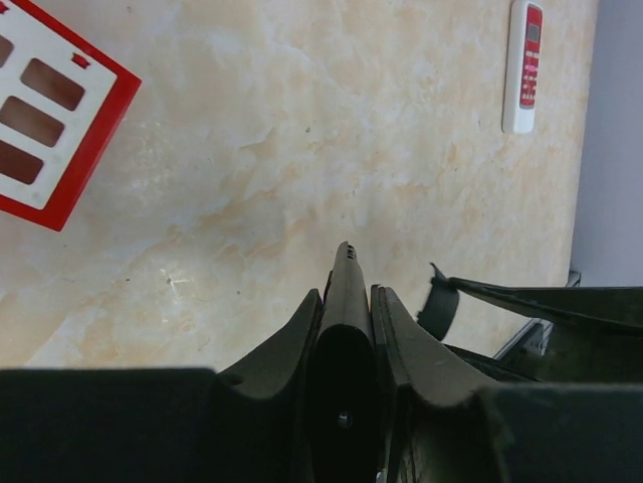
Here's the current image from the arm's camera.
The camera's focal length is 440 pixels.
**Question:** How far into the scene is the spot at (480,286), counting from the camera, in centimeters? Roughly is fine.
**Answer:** 27

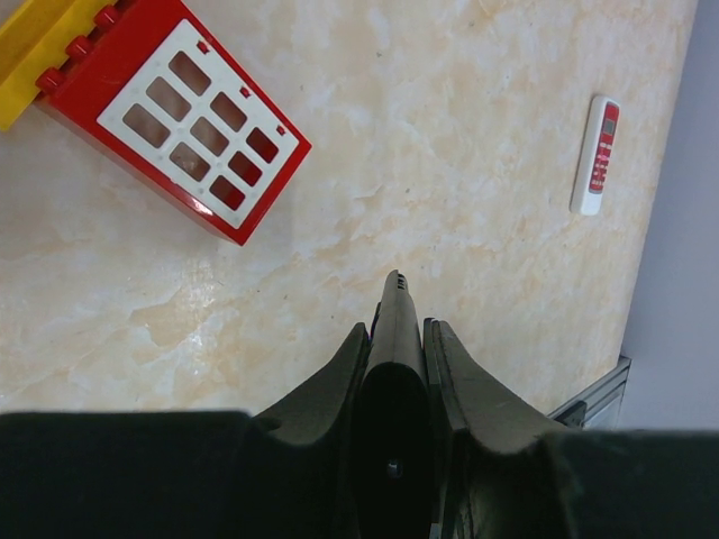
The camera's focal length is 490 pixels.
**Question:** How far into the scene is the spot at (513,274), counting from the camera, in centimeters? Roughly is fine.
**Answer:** 50

